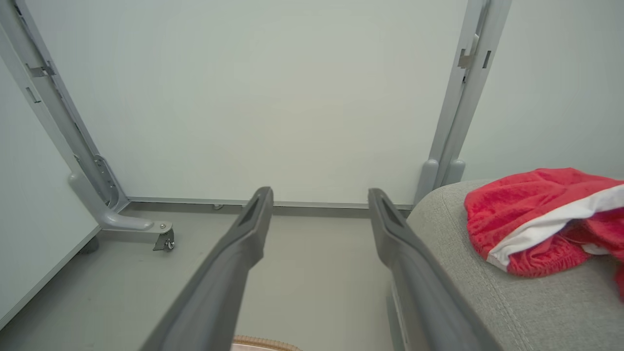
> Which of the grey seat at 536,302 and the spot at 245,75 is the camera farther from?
The spot at 245,75
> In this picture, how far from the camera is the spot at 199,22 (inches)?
About 17.9 inches
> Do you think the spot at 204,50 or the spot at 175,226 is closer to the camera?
The spot at 204,50
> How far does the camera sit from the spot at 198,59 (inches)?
About 19.5 inches
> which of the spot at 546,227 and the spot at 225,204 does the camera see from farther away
The spot at 225,204
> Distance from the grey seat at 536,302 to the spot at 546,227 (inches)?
About 2.6 inches
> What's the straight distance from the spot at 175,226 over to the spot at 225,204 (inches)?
About 6.4 inches
